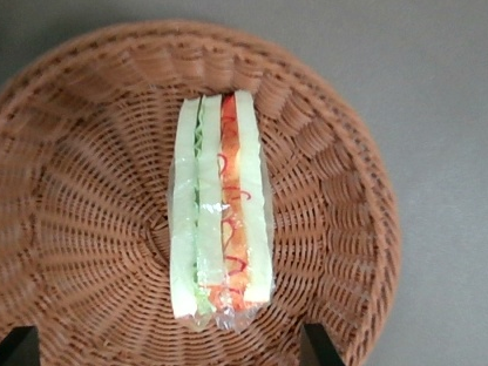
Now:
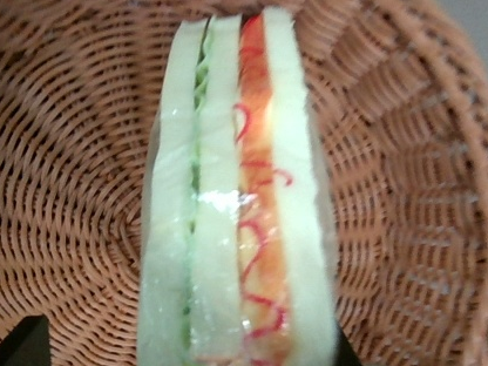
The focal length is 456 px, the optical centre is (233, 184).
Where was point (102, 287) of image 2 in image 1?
[135, 273]
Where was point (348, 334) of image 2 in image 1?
[303, 303]
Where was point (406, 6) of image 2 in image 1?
[318, 94]
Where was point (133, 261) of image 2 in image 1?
[155, 253]
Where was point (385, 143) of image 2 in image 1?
[319, 172]
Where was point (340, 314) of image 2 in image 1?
[296, 288]
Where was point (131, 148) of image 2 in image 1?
[153, 179]
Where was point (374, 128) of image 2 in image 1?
[312, 162]
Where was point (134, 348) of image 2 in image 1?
[156, 315]
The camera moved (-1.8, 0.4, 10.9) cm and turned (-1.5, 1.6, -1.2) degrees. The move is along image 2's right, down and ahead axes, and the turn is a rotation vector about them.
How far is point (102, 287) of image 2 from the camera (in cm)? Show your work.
Same point in image 1: (135, 273)
Lens distortion: small
Without the rotation = (135, 273) rotated by (1.5, -1.6, 1.2) degrees = (120, 259)
Shift in y = 259 - 287 = -28 px
Pixels from centre = 259 - 184 = 75 px
Depth = (focal length · move down - pixels from centre · move ahead) / shift = (456 · 0.4 - 75 · 10.9) / (-28) = (182.4 - 817.5) / (-28) = -635.1 / (-28) = 22.7 cm
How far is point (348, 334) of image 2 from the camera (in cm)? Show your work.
Same point in image 1: (303, 303)
Lens distortion: small
Without the rotation = (303, 303) rotated by (1.5, -1.6, 1.2) degrees = (287, 291)
Shift in x = 287 - 348 = -61 px
Pixels from centre = 287 - 233 = 54 px
Depth = (focal length · move right - pixels from centre · move ahead) / shift = (456 · (-1.8) - 54 · 10.9) / (-61) = (-820.8 - 588.6) / (-61) = -1409.4 / (-61) = 23.1 cm
